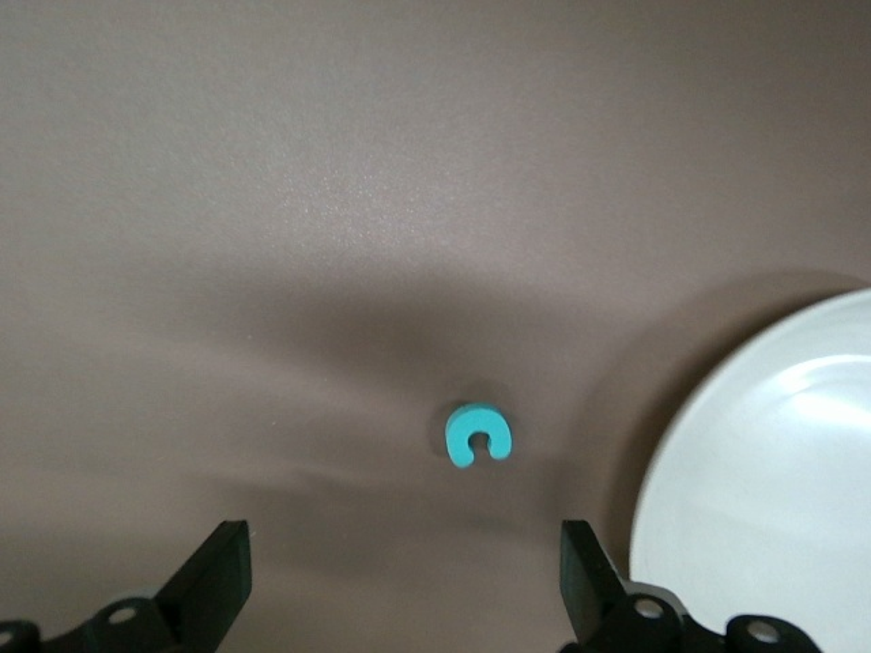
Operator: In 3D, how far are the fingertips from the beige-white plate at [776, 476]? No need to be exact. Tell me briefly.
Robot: That's about 16 cm.
